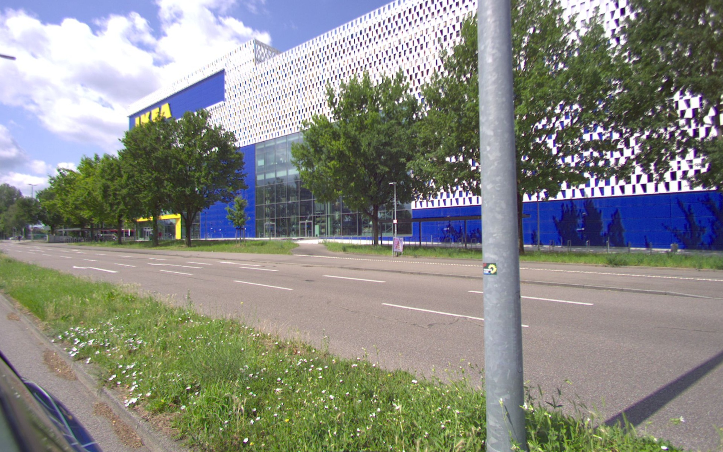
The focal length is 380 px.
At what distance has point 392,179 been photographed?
29.3 m

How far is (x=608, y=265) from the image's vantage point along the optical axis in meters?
16.4

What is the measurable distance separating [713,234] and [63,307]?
37.7 m

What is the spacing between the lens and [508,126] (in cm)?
192

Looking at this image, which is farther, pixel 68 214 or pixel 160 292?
pixel 68 214

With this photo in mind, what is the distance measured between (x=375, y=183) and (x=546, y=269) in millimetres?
14521

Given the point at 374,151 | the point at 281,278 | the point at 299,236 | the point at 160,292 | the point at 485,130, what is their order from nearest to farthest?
the point at 485,130
the point at 160,292
the point at 281,278
the point at 374,151
the point at 299,236

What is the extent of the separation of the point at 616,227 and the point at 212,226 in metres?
60.5

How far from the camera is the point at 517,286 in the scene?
1210 cm

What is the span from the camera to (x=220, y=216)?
66987 millimetres

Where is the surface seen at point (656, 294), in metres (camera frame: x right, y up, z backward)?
(8.42, -1.89, -10.53)

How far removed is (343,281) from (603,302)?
24.1 ft

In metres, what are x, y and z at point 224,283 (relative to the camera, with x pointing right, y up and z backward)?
(-4.05, -1.77, -11.55)

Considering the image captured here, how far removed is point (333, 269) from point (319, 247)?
19.3 meters

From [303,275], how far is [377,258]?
8937mm

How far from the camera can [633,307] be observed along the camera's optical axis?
26.9 feet

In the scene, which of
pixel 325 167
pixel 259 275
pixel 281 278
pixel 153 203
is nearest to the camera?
pixel 281 278

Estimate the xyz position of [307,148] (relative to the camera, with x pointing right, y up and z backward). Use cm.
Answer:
(-387, 591, -3024)

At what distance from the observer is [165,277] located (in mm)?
13490

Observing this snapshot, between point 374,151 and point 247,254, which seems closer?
point 374,151

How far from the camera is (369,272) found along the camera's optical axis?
57.3ft

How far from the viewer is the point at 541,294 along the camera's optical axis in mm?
10141

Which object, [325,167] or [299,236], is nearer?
[325,167]
